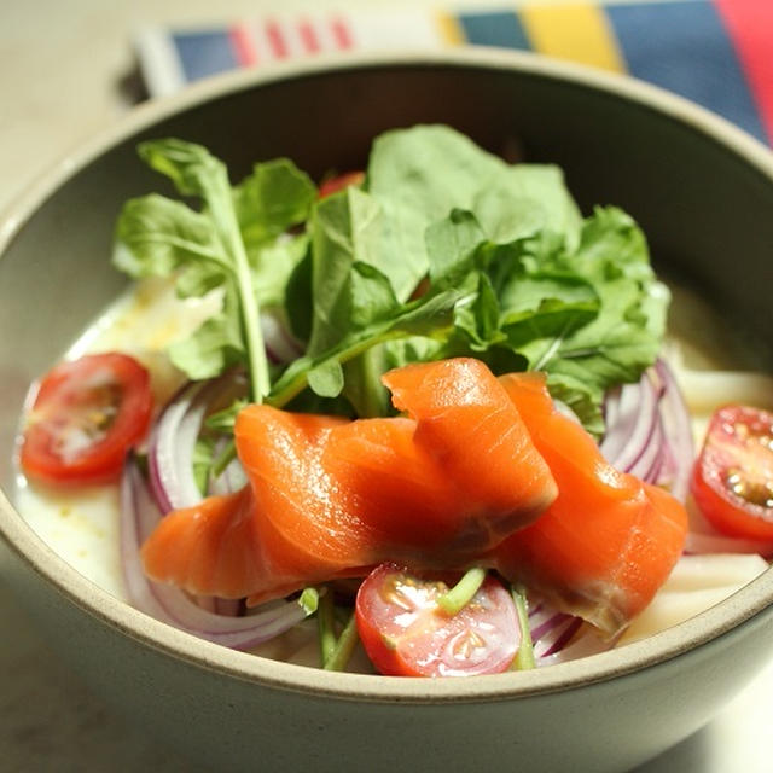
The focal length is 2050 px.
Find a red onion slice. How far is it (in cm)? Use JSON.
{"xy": [179, 600], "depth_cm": 39.8}
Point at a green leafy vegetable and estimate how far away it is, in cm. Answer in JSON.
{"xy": [400, 271], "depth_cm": 42.1}
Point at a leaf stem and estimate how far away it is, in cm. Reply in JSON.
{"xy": [242, 282], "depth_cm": 42.5}
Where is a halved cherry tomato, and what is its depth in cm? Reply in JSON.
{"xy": [433, 631], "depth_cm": 36.4}
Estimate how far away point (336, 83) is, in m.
0.499
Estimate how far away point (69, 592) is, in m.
0.360
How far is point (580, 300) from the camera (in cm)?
41.5
